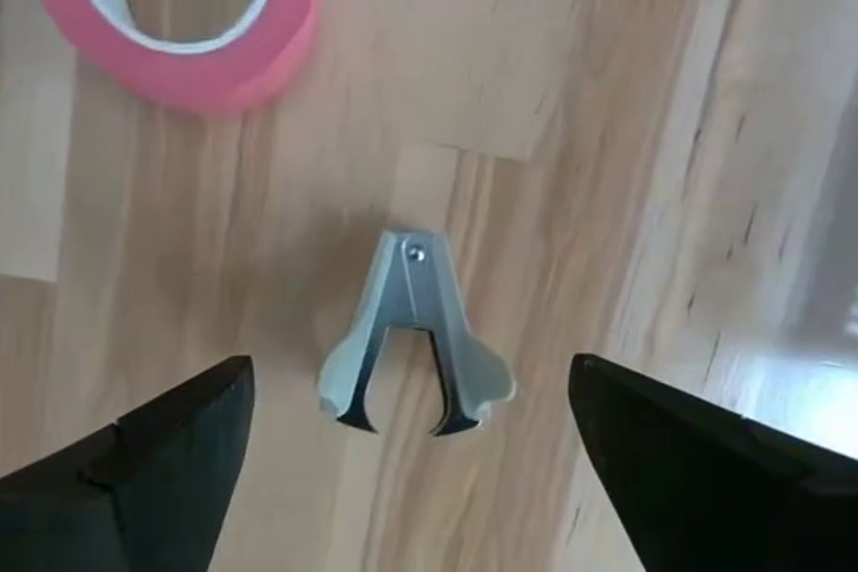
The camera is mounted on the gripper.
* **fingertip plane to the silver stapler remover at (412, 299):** 33mm
